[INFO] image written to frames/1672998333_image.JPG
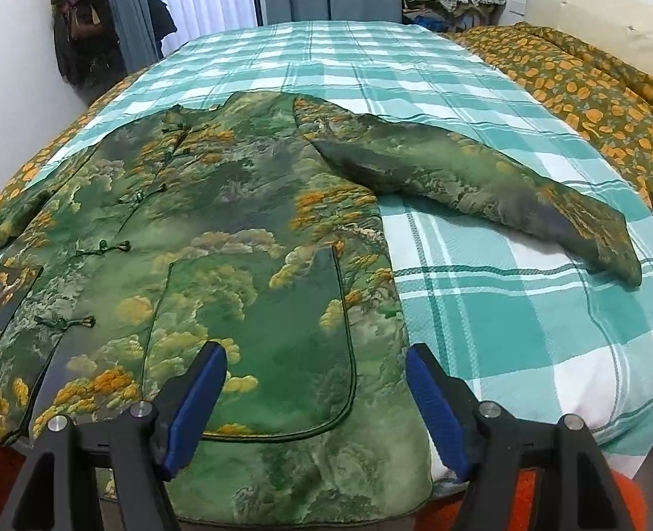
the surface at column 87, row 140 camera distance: 21.9 inches
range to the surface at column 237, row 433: 6.1 inches
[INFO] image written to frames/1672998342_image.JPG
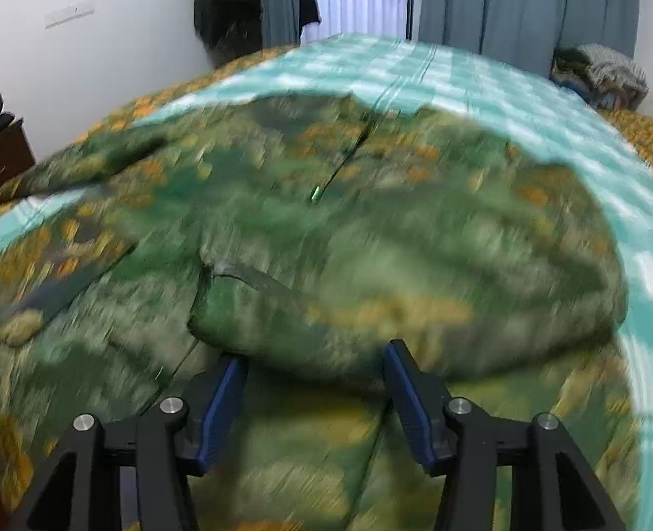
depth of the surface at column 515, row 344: 5.9 inches
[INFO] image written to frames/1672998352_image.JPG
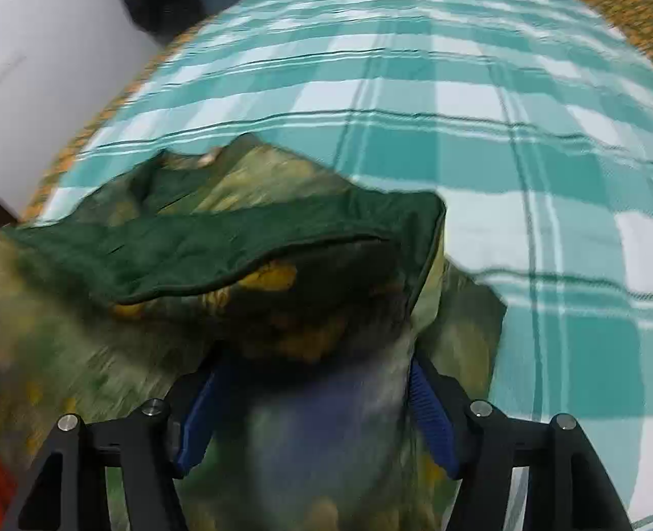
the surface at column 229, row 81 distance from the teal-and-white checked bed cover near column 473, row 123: 15.7 inches
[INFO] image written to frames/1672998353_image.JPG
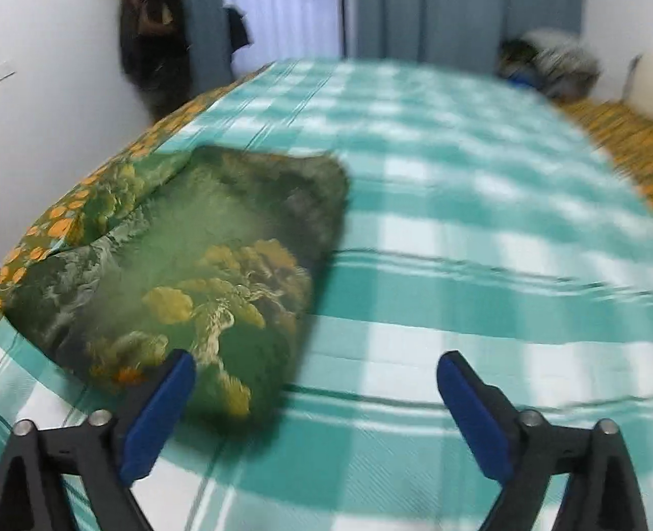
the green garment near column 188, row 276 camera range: 7.7 inches
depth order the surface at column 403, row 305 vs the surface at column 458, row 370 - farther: The surface at column 403, row 305
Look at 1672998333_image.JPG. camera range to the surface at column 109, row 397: 6.3 inches
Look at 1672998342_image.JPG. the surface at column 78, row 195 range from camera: 12.9 inches
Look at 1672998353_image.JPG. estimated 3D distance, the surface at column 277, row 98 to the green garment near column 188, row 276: 33.2 inches
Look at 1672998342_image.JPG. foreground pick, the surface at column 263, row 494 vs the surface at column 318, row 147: The surface at column 263, row 494
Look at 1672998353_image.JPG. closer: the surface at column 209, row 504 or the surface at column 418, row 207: The surface at column 209, row 504
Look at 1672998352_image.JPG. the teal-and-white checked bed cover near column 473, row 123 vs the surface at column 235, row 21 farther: The surface at column 235, row 21
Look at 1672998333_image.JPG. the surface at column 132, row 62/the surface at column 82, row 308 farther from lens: The surface at column 132, row 62
